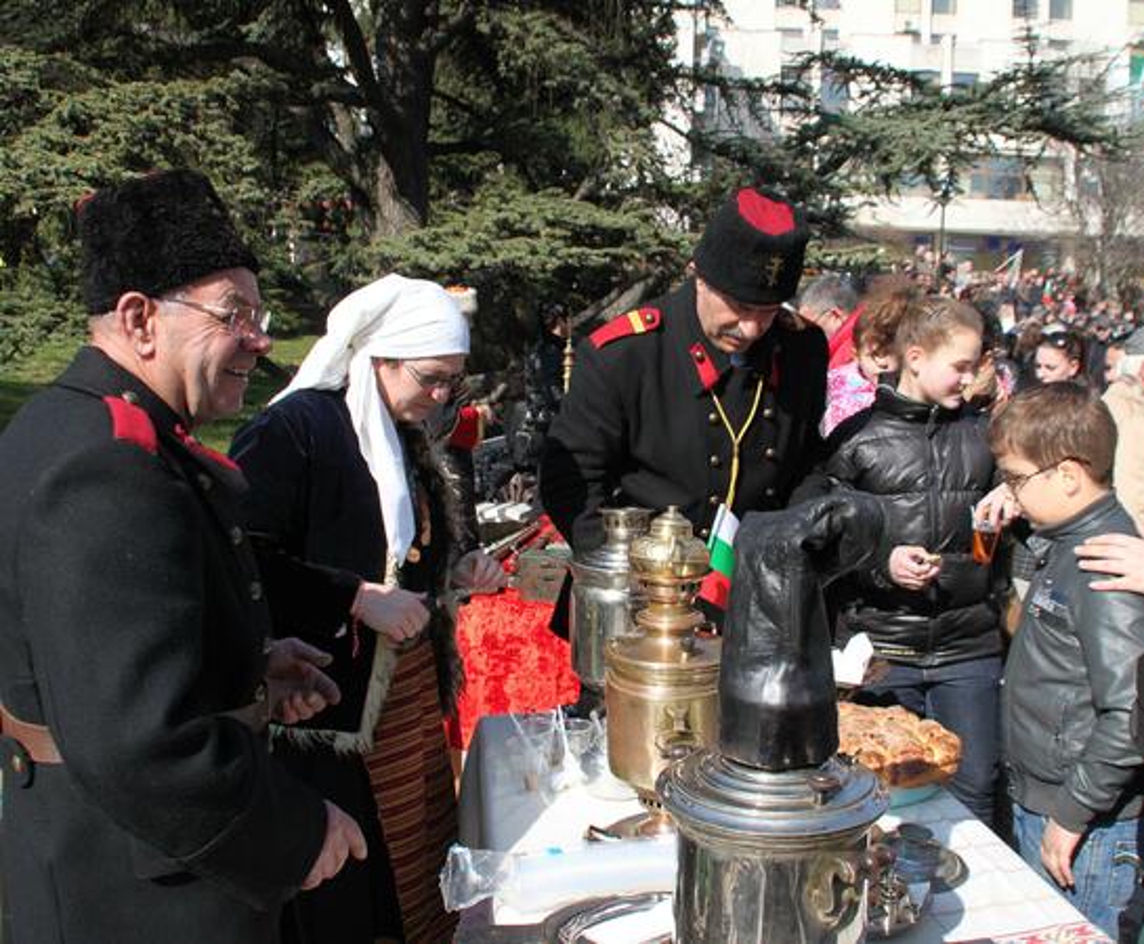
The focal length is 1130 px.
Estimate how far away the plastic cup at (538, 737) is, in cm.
234.3
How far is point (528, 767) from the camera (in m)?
2.217
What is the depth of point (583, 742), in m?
2.236
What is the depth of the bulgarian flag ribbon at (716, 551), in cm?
226.5
